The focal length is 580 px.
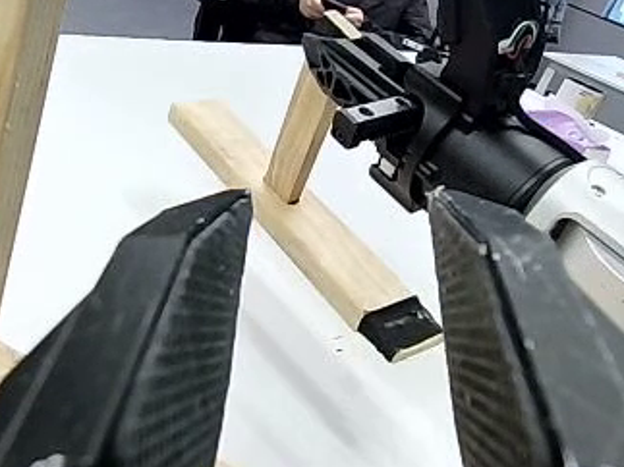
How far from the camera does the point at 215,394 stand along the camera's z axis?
8.3 centimetres

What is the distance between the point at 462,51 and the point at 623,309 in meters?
0.108

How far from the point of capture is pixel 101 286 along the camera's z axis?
2.85 inches

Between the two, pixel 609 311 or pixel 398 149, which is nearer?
pixel 609 311

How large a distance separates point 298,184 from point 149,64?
37.0 cm

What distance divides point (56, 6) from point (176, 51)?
20.57 inches

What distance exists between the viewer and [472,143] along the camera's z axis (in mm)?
224

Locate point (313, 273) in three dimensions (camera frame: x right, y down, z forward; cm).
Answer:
(0.1, 2.1, 32.1)

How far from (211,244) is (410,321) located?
235mm

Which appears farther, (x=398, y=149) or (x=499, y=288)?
(x=398, y=149)

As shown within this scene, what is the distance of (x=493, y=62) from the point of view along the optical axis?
0.687 feet

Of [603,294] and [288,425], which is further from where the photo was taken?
[288,425]

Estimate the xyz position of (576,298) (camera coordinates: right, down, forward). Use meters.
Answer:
(0.030, 0.007, 0.066)

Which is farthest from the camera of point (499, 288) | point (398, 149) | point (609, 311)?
point (398, 149)

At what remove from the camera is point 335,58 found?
0.881 feet

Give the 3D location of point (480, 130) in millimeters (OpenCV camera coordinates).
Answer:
(67, -41, 226)

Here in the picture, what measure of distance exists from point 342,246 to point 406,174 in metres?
0.094

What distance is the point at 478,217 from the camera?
0.260 ft

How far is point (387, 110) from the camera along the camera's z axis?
0.236m

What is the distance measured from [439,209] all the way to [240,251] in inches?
1.28

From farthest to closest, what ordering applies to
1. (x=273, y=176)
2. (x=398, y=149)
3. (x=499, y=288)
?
(x=273, y=176), (x=398, y=149), (x=499, y=288)

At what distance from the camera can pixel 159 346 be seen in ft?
0.217

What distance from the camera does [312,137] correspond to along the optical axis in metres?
0.316
